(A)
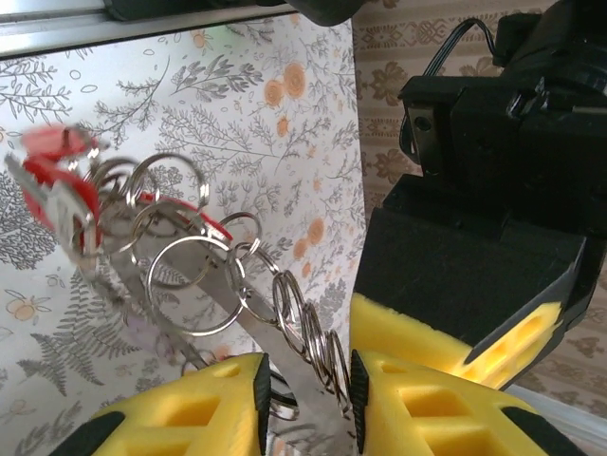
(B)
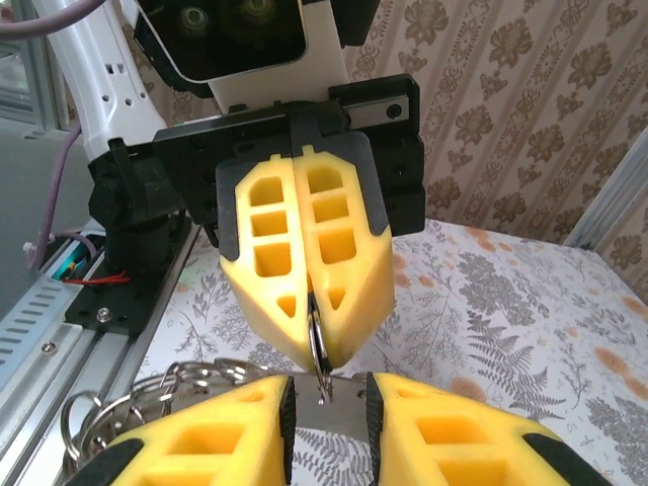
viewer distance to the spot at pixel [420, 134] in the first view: 12.6 cm
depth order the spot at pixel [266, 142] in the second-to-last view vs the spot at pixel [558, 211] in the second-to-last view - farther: the spot at pixel [266, 142] in the second-to-last view
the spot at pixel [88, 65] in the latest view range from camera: 33.4 cm
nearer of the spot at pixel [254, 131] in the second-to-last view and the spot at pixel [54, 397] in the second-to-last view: the spot at pixel [54, 397] in the second-to-last view
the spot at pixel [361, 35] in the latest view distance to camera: 19.9 cm
